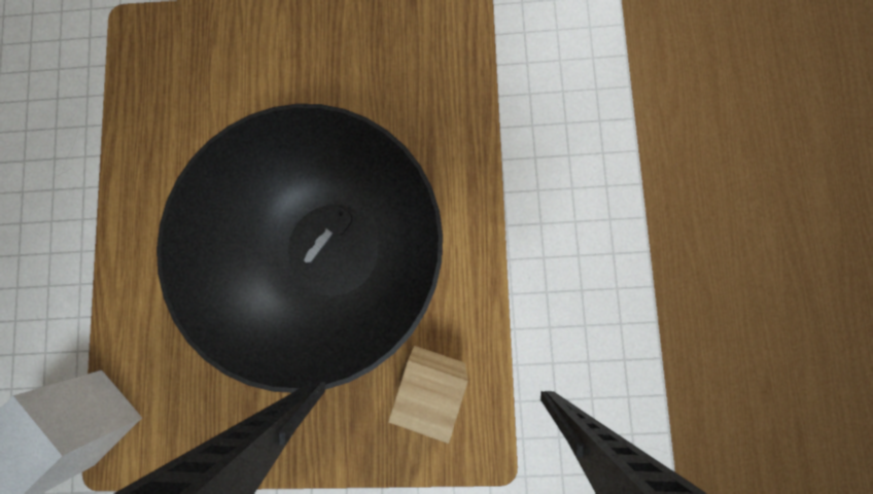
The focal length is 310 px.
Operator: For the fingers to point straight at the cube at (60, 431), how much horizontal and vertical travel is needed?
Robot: left 25.7 centimetres, then down 6.2 centimetres
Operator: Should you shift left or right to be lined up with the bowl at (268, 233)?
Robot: left
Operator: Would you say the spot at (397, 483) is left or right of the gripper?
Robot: left
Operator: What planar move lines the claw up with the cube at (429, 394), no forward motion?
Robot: left 0.3 centimetres, then down 3.6 centimetres
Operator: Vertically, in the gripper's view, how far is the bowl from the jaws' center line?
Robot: up 7.6 centimetres
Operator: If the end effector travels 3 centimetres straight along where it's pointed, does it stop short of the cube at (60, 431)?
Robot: yes
